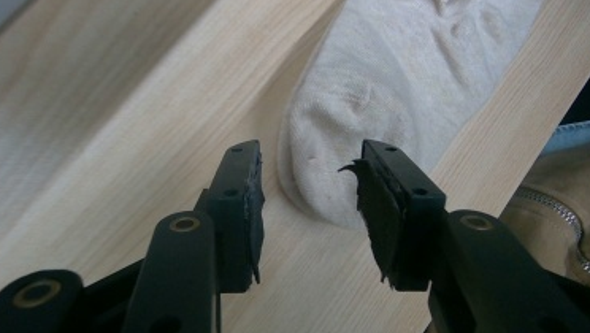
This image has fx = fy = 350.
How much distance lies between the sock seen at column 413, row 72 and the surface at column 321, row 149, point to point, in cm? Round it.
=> 6
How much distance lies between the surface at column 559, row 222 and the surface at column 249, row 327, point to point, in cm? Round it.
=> 20
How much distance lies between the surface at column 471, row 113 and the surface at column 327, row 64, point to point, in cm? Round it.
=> 9
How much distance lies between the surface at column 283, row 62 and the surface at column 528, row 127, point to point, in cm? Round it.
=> 14
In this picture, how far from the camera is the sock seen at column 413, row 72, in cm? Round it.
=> 16
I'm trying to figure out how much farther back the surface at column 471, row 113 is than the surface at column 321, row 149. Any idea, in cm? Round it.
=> 4
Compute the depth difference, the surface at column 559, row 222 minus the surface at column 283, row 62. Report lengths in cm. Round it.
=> 6
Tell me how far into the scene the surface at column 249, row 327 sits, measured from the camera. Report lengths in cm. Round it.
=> 15
